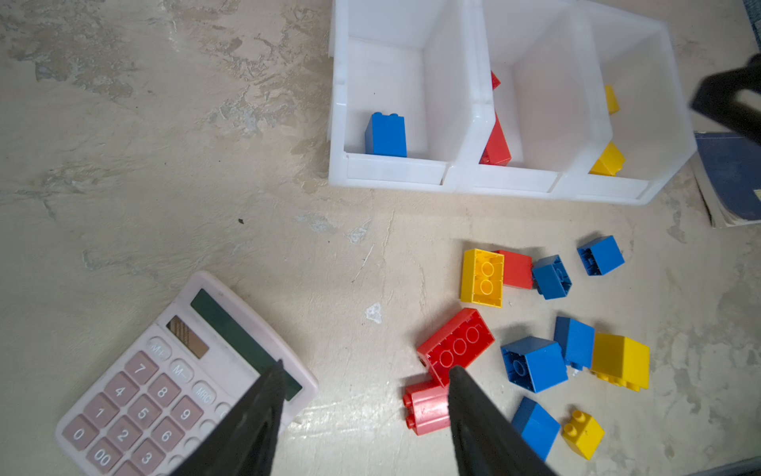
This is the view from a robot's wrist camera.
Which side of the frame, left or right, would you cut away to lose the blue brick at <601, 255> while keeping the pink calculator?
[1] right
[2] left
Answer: [1] right
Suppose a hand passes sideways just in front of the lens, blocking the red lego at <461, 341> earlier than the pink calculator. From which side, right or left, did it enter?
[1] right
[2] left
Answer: [1] right
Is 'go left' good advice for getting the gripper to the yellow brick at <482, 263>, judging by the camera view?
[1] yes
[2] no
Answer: [2] no
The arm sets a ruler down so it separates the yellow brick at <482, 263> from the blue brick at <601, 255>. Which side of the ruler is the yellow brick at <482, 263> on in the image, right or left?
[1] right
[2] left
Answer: [2] left
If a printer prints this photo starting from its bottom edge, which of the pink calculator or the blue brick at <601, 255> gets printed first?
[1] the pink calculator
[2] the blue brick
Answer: [1] the pink calculator
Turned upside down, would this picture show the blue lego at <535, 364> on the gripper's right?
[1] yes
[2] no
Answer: [2] no
